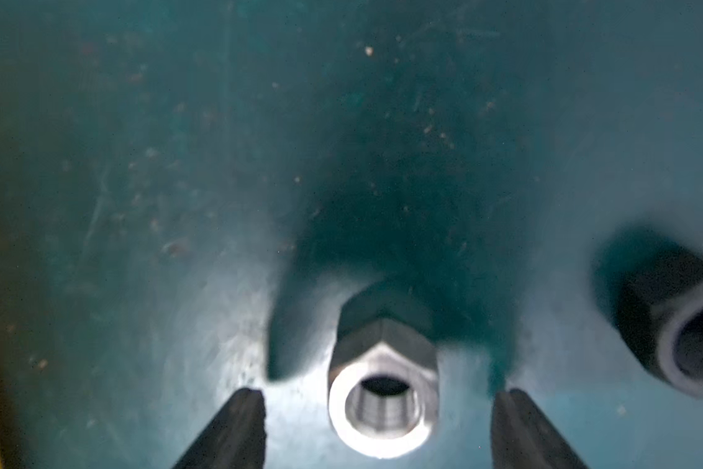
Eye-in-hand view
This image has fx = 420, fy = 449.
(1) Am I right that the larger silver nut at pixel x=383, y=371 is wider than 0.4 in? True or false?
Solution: True.
